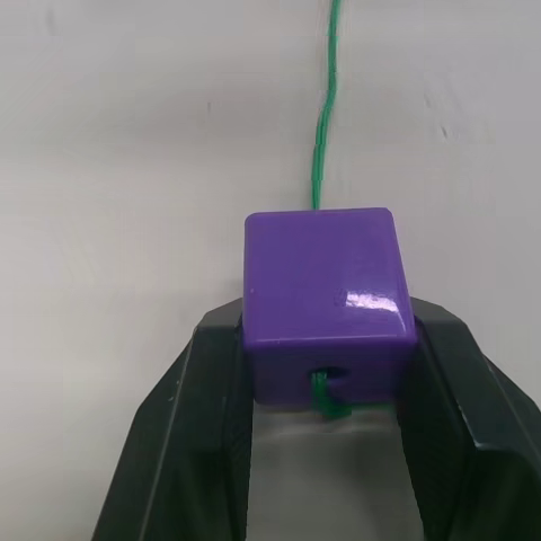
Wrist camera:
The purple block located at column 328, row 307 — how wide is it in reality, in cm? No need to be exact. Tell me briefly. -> Just about 3 centimetres.
